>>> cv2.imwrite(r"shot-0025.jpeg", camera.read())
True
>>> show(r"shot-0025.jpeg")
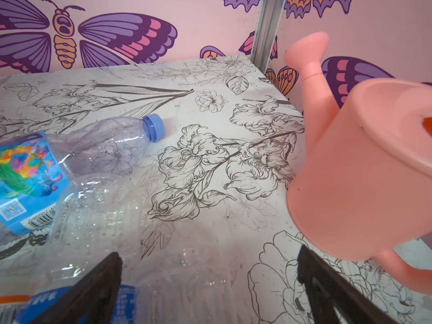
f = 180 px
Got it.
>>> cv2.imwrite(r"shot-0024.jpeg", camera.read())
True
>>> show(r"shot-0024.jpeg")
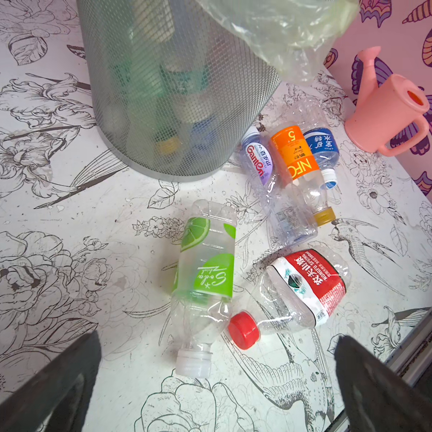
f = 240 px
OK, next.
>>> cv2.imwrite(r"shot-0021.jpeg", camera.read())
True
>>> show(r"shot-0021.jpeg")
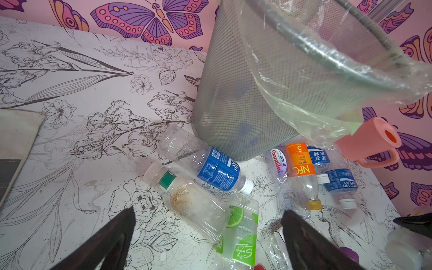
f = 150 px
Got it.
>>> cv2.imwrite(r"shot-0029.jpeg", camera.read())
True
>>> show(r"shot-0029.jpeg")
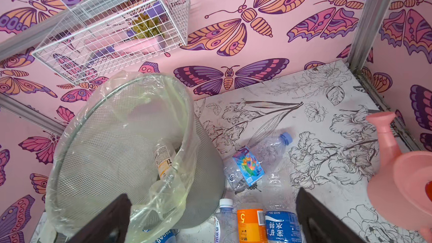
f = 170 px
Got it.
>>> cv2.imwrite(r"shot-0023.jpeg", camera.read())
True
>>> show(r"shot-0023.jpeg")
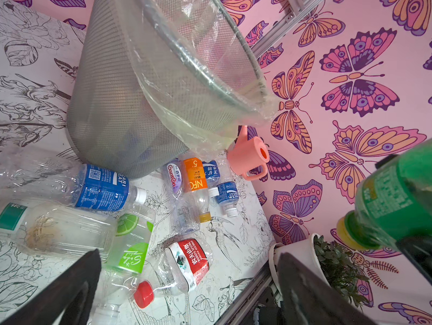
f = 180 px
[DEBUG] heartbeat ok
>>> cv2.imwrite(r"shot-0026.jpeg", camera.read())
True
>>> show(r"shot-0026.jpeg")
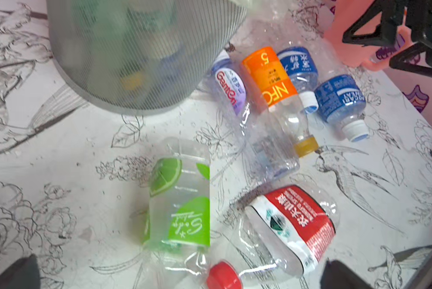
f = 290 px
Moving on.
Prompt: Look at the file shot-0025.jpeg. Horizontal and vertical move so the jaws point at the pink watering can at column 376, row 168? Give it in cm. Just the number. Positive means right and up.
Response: (+9.7, +3.5)

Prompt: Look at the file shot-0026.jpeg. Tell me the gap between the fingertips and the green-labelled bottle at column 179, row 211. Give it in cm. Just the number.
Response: 17.3

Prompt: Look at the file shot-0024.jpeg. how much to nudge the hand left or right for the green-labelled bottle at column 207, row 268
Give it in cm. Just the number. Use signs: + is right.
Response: -1.2

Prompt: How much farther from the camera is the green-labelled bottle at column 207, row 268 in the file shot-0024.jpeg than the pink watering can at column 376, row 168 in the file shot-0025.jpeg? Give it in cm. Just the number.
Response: 13.3

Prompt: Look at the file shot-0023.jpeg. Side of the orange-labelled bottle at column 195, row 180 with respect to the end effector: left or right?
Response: right

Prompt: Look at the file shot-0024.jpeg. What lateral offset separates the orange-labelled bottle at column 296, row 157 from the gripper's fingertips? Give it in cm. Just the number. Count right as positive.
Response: +11.9

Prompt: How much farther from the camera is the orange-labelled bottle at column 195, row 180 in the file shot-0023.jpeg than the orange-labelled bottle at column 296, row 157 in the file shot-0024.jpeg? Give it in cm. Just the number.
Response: 7.8

